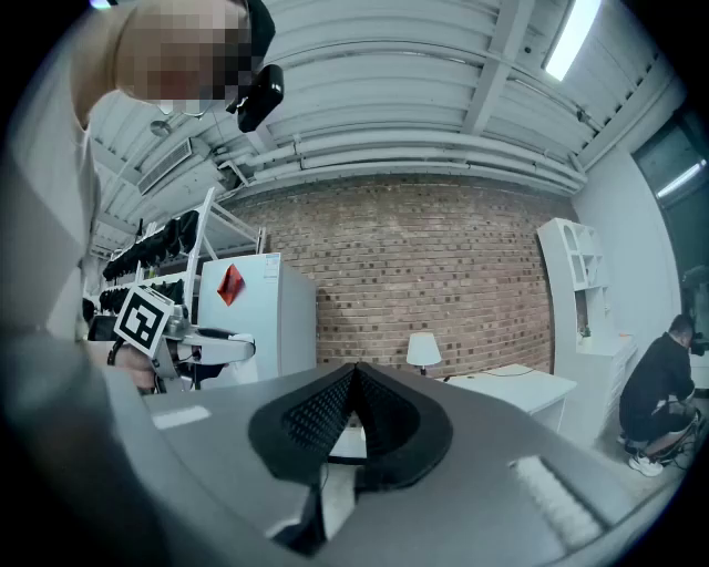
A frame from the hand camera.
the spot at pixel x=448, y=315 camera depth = 1.13 m
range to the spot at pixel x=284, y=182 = 1.54 m
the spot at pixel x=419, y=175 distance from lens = 1.39 m
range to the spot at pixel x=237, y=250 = 1.37 m
